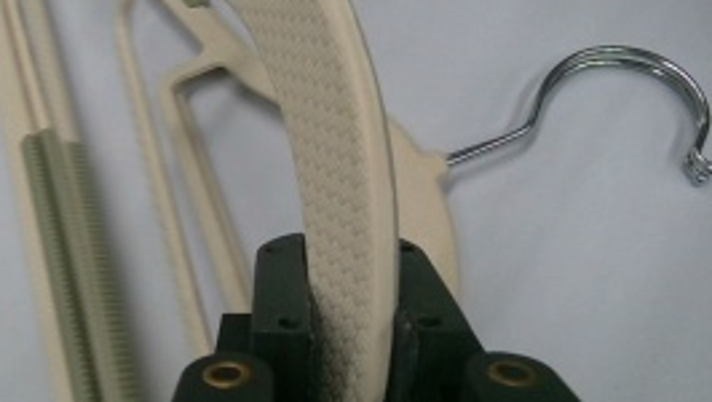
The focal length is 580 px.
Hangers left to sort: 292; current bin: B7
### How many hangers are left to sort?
There are 292 hangers left to sort.

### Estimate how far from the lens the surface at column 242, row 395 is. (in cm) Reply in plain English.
The z-distance from the camera to the surface at column 242, row 395 is 6.4 cm.

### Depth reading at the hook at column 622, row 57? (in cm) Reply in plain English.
The distance between the lens and the hook at column 622, row 57 is 20.2 cm.

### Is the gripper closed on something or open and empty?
The gripper is closed on a curved beige piece.

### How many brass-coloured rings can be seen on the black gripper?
There are two brass-coloured rings.

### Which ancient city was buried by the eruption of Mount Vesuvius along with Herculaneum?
Pompeii

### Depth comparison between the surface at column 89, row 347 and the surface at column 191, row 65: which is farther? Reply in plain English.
Measured from the camera, the farther of the surface at column 89, row 347 and the surface at column 191, row 65 is the surface at column 191, row 65.

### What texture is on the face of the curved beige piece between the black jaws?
A woven, basket-like texture

